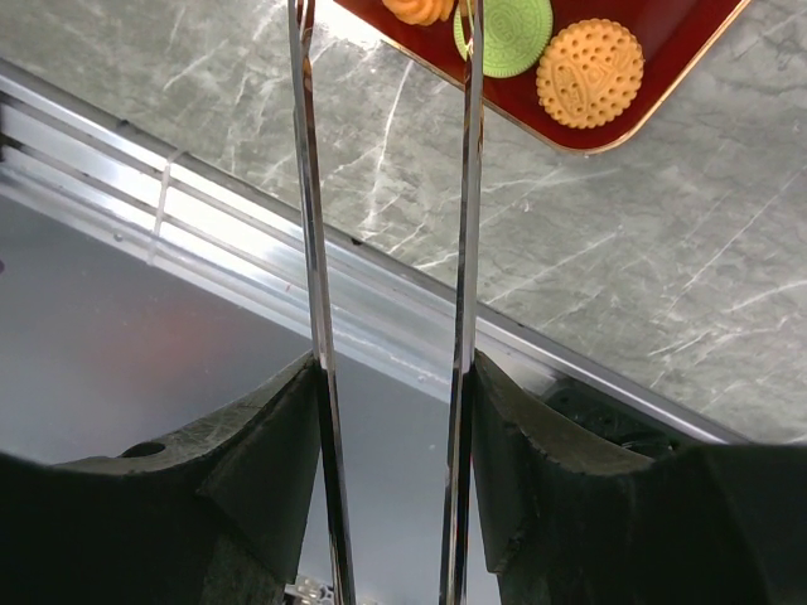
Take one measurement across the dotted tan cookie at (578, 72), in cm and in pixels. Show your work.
Physical size ≈ 4.8 cm
Endpoints: (537, 68), (641, 79)
Size in pixels = √((641 - 537)² + (79 - 68)²) = 105 px
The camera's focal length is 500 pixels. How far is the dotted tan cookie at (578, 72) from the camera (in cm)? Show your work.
Depth = focal length × physical size / size in pixels = 500 × 4.8 / 105 = 22.9 cm
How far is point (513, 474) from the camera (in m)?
0.074
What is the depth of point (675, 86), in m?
0.220
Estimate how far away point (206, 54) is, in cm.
26.4
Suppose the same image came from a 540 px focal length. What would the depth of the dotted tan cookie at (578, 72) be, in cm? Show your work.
Depth = focal length × physical size / size in pixels = 540 × 4.8 / 105 = 24.7 cm
